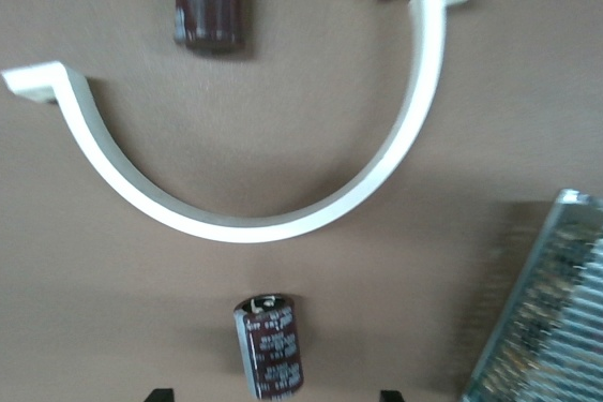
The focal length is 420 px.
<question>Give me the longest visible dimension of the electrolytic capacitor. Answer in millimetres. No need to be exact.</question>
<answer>53 millimetres</answer>
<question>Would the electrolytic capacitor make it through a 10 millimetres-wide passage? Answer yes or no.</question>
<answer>no</answer>
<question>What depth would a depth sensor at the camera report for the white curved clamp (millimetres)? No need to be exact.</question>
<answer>187 millimetres</answer>
